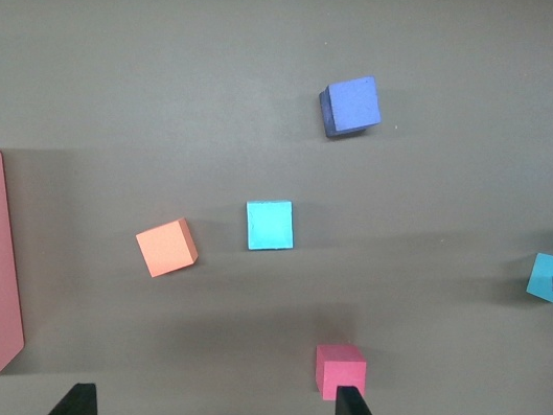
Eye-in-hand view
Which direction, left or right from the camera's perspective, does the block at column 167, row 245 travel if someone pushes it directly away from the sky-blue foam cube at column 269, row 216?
Left
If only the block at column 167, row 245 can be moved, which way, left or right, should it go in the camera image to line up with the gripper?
Right
